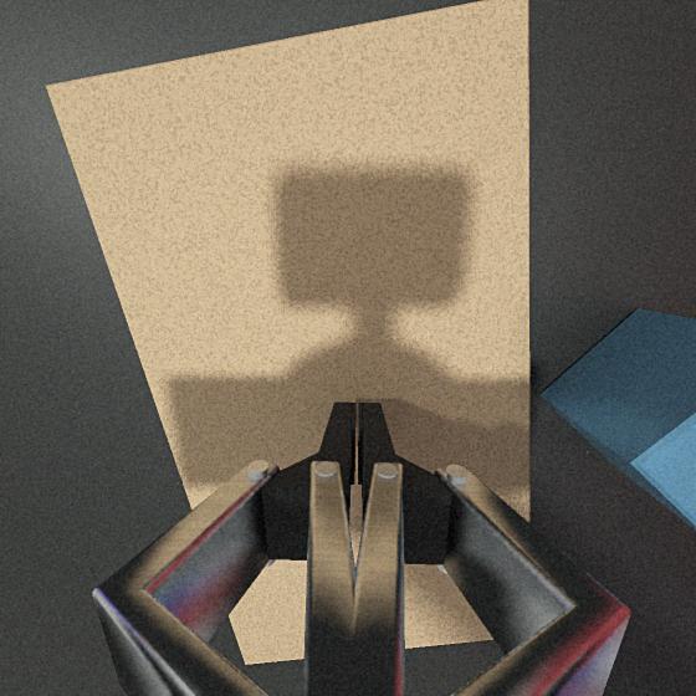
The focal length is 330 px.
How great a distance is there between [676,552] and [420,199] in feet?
0.710

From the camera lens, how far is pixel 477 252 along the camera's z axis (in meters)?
0.106

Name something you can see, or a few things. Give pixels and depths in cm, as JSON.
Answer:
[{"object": "block", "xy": [640, 404], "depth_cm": 10.4}, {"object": "box", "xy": [326, 262], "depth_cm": 10.7}]

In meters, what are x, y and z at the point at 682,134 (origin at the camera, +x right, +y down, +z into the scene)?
(0.117, -0.075, 0.115)

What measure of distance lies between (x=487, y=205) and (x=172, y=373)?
0.120 m

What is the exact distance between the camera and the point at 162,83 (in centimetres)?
9.4

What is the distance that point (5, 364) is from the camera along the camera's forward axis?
0.460 feet

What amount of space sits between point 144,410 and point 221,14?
150 millimetres

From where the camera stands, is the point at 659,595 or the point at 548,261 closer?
the point at 548,261

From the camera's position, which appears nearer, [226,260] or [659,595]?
[226,260]

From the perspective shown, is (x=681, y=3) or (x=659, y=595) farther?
(x=659, y=595)

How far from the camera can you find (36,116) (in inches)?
4.52

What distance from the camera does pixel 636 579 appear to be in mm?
171

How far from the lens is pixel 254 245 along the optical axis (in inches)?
4.17

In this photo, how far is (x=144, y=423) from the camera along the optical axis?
14.8 centimetres

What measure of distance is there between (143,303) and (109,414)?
68 mm

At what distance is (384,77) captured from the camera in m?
0.093

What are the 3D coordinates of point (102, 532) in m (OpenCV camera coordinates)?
(-0.123, 0.093, 0.165)
